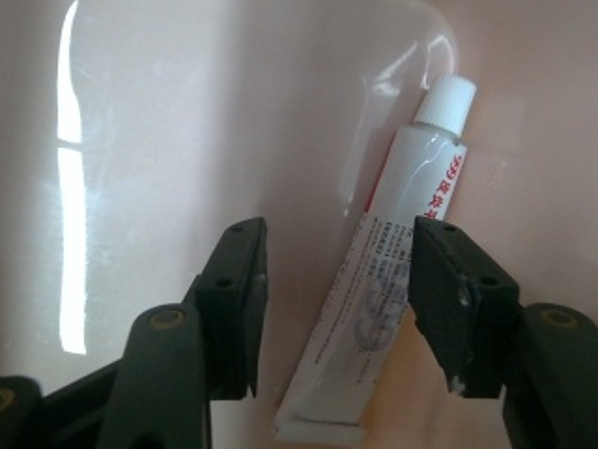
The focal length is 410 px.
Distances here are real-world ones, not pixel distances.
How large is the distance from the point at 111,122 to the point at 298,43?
0.061 metres

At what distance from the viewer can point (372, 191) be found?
139 millimetres

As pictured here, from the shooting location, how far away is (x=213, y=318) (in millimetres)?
73

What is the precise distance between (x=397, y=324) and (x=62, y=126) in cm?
12.0

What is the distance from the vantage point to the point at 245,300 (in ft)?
0.253

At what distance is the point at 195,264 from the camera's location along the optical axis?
0.131 metres

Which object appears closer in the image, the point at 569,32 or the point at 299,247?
the point at 569,32

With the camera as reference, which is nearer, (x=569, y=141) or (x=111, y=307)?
(x=569, y=141)

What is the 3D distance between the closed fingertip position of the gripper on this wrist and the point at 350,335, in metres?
0.037

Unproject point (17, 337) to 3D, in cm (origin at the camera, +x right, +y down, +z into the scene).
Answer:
(-8.5, 3.4, 12.2)

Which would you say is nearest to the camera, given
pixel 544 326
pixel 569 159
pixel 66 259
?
pixel 544 326

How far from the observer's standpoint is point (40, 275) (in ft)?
0.397

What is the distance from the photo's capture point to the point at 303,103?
5.12 inches

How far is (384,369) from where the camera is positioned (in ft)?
0.468

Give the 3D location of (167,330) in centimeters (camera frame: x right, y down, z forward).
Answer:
(-2.1, 1.7, 6.6)

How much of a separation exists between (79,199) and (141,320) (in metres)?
0.068

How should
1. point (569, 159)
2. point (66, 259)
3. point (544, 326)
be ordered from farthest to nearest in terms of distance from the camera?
point (66, 259), point (569, 159), point (544, 326)

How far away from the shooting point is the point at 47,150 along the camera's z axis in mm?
115

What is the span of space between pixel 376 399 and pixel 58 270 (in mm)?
115

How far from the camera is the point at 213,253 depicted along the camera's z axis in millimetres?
86

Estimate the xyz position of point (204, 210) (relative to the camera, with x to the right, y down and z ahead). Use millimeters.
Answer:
(-30, -4, 129)

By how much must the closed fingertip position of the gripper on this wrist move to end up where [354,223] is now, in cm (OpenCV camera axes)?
(0.9, -0.8, 2.7)

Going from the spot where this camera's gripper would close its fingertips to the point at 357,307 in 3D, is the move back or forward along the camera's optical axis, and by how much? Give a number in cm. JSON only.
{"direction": "forward", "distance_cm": 2.0}

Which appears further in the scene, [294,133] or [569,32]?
[294,133]

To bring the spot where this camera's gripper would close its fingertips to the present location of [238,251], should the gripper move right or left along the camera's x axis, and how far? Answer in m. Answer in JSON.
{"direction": "left", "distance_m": 0.023}

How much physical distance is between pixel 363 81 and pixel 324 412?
0.113m

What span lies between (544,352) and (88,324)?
12.3 cm
